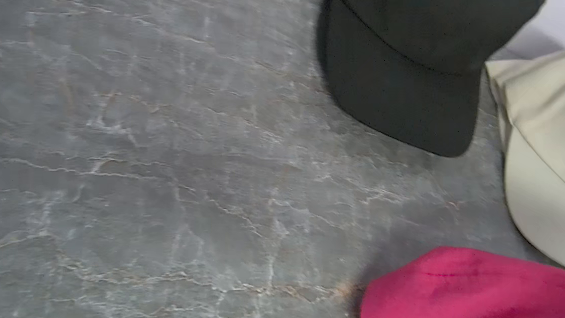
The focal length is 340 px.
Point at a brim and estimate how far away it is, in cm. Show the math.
Location: (415, 104)
Endpoints: (325, 45), (474, 123)
Size in the image = √((474 − 325)² + (123 − 45)²) = 168 px
Actual size ≈ 16.9 cm
Depth = focal length × actual size ÷ size in the image = 340 × 16.9 ÷ 168 = 34.2 cm
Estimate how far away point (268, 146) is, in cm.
27.9
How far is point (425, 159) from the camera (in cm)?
34.2
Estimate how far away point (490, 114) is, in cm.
40.6
